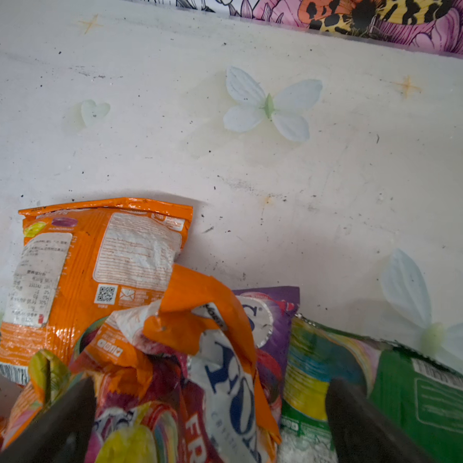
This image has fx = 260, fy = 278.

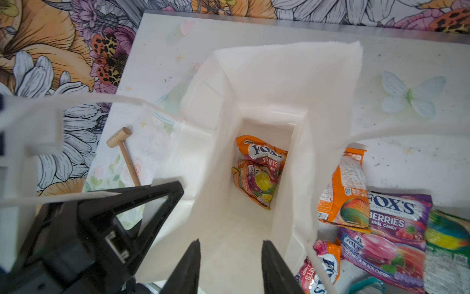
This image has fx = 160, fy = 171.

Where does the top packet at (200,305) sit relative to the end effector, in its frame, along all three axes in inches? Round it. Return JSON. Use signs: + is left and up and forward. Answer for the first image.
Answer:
{"left_in": 0, "up_in": 1, "forward_in": 1}
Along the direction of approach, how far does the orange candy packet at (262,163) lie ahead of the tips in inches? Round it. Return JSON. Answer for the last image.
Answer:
{"answer_in": 7}
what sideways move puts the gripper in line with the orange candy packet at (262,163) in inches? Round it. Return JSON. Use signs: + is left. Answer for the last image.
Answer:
{"left_in": -2}
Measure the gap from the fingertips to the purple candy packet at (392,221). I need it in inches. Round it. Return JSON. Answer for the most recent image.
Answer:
{"answer_in": 14}
